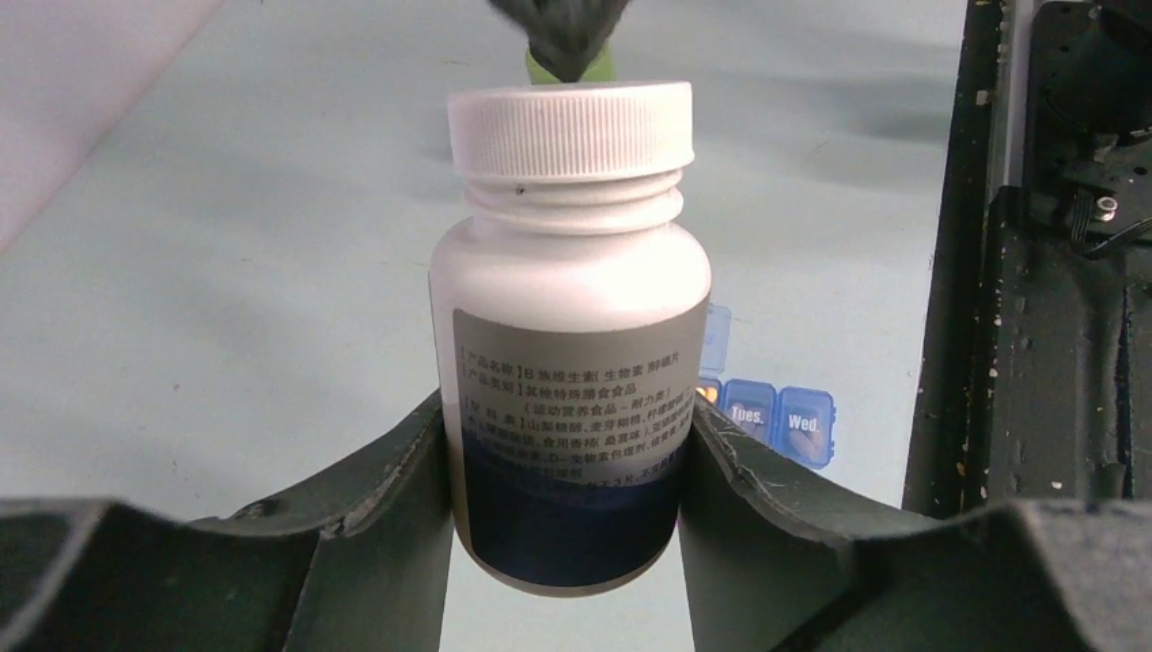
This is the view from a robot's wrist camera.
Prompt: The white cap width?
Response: 12 mm

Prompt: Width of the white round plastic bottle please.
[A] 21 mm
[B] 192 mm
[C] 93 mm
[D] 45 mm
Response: D

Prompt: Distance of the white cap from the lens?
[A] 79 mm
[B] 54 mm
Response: A

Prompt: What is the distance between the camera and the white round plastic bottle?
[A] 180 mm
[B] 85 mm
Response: B

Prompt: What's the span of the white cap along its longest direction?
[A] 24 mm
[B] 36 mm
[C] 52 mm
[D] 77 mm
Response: B

